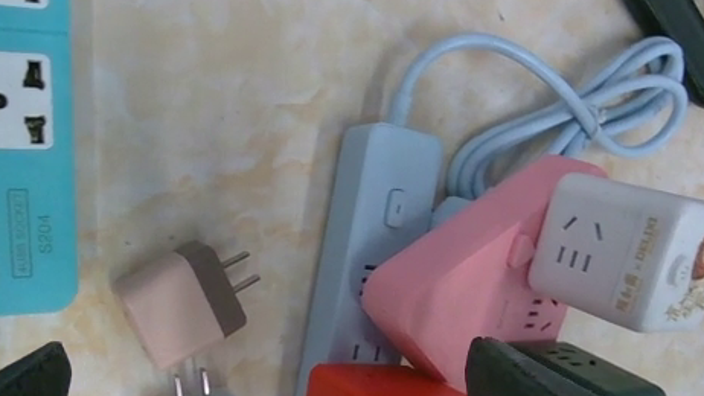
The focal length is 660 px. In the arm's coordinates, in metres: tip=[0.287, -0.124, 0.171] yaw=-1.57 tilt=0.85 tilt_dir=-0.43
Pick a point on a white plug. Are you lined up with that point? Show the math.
White plug: at (630, 245)
Going straight down, the gripper lands at: (127, 281)
Offset right in the image ≈ 0.185 m
Offset up in the image ≈ 0.016 m
Image right, in the arm's axes = (cos(yaw), sin(yaw)) = (cos(-1.57), sin(-1.57)) = (0.001, -1.000)
Image up, in the arm's axes = (-sin(yaw), cos(yaw)) = (1.000, 0.001)
Move = offset right × image right + offset up × image up = 0.185 × (0.001, -1.000) + 0.016 × (1.000, 0.001) = (0.016, -0.185) m
Target = tip + move = (0.287, -0.124) + (0.016, -0.185) = (0.303, -0.309) m
Distance to move = √(0.016² + (-0.185)²) = 0.186 m
Lined up (within 0.02 m)? 0.186 ≥ 0.02, so no
